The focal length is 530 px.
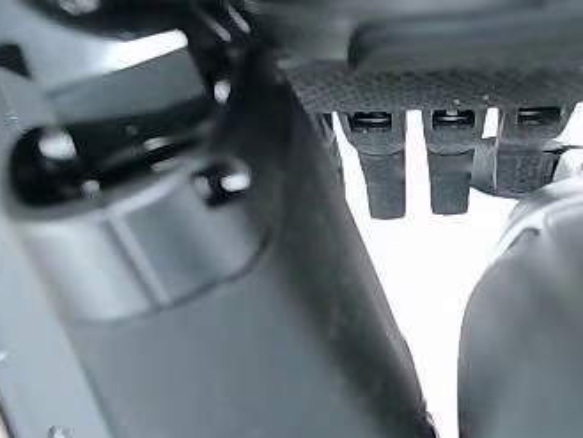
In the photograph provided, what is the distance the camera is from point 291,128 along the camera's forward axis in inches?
2.45

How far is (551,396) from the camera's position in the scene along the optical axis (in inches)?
2.74

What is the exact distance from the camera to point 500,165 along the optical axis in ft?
0.481

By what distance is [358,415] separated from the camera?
0.217 ft

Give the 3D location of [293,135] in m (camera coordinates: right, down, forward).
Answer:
(0.000, -0.009, 0.062)

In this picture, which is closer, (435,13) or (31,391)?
(435,13)

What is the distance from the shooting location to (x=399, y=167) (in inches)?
5.94

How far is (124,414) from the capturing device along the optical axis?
6.4 cm

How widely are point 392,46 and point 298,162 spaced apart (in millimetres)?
16

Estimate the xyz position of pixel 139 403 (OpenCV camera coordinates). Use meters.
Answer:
(-0.017, 0.021, 0.063)

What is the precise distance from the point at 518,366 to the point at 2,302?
0.250 metres

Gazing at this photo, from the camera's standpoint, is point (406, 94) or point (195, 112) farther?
point (406, 94)

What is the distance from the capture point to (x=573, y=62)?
64 mm

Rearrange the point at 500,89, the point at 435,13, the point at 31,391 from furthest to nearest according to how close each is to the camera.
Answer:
1. the point at 31,391
2. the point at 500,89
3. the point at 435,13

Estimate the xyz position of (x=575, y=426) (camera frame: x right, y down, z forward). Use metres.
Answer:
(0.031, 0.023, 0.054)

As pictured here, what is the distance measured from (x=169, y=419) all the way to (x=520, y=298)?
77 millimetres

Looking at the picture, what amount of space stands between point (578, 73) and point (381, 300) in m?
0.041

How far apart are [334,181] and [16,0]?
35 mm

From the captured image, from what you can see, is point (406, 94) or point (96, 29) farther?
point (406, 94)

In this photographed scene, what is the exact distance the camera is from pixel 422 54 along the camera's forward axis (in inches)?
2.39

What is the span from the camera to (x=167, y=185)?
52mm

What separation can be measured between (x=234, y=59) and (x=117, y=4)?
1.1cm

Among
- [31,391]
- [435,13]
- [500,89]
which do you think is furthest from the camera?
[31,391]
